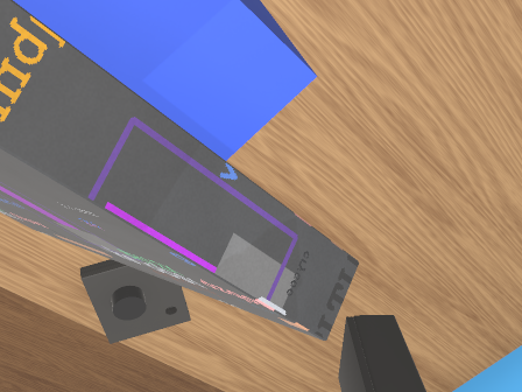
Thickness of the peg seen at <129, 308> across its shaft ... 2 cm
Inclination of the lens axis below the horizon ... 48 deg
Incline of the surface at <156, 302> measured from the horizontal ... 0 deg
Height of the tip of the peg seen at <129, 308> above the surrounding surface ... 1 cm
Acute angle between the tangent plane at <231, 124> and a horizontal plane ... 0 deg
